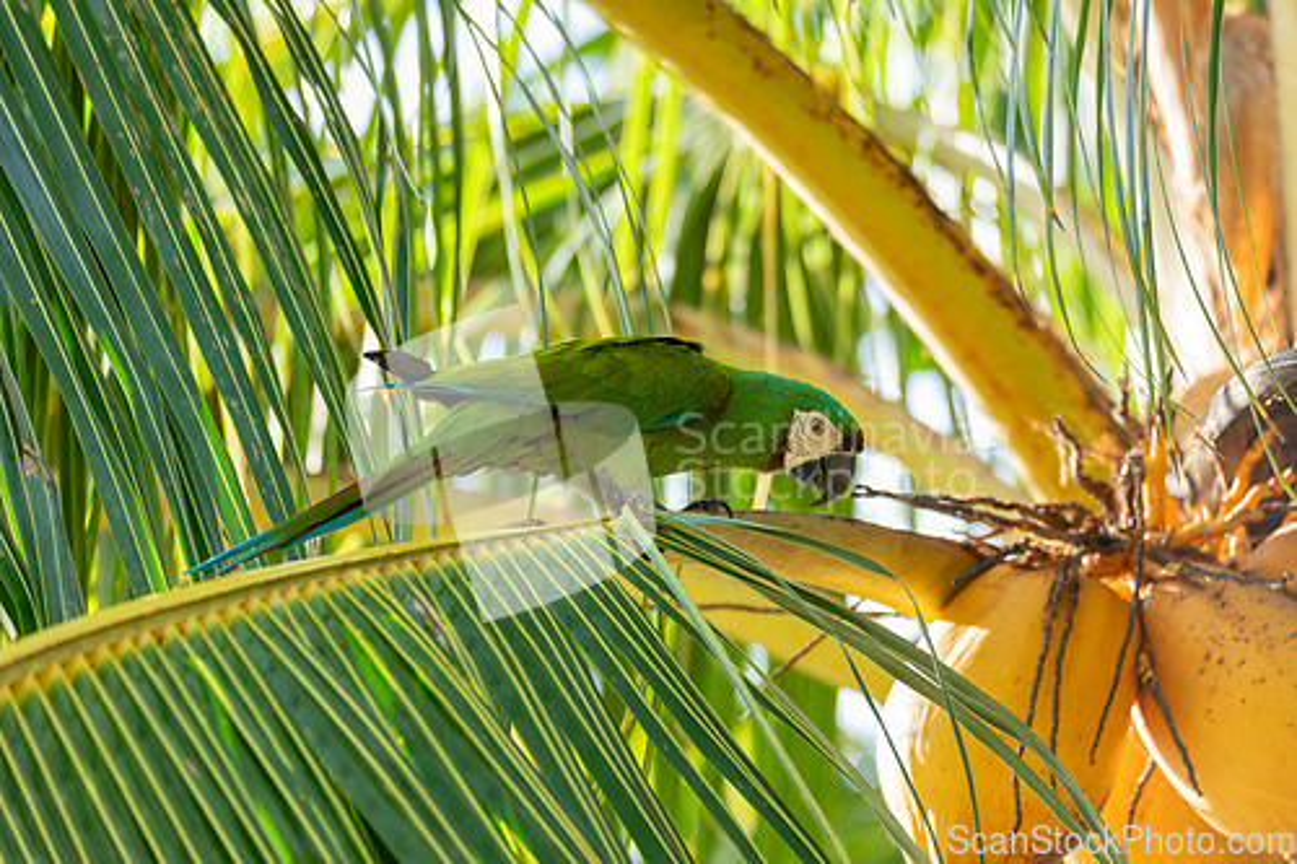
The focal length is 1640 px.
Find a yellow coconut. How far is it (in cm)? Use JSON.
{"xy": [1007, 675], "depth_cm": 115.0}
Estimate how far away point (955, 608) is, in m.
1.196
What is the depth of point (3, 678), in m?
0.737
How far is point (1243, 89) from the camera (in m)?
1.374
